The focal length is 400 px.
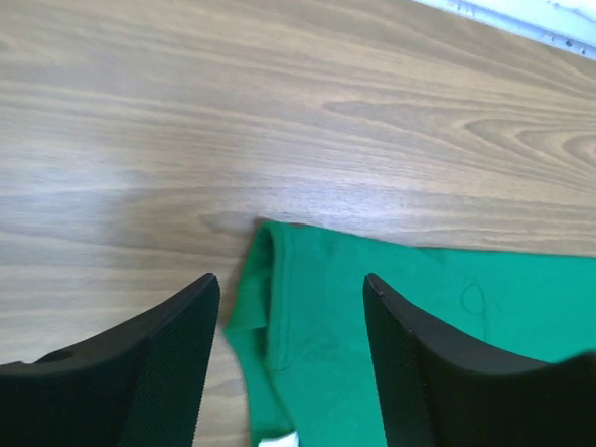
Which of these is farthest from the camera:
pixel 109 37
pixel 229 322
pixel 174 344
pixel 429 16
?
pixel 429 16

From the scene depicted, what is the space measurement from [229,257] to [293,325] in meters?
0.05

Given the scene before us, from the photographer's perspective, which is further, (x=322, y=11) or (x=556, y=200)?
(x=556, y=200)

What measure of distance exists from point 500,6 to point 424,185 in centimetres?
12.5

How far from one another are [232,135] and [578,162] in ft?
0.83

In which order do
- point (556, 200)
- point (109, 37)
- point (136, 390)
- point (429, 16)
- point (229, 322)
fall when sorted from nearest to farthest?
point (136, 390), point (109, 37), point (229, 322), point (429, 16), point (556, 200)

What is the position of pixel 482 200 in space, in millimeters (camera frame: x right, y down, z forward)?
(123, -15, 259)

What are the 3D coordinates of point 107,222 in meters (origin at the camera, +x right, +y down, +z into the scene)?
(-0.090, 0.000, 0.187)

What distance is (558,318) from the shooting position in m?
0.29

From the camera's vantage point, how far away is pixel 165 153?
19.2cm

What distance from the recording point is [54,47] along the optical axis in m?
0.17

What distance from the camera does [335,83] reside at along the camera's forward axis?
0.22m

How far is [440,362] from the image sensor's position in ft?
0.22

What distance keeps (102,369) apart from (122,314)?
14.1 cm

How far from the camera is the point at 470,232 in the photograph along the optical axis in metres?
0.26

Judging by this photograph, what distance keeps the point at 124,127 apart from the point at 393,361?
158mm

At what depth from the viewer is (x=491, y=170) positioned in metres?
0.26

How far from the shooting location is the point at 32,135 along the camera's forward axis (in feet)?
0.57

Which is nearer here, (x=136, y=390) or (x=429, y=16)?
(x=136, y=390)

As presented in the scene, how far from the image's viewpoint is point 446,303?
0.26 metres

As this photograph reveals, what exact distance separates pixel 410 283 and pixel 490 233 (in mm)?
73

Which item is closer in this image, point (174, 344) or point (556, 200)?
point (174, 344)

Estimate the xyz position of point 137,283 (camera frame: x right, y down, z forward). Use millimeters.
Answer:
(-79, 30, 195)
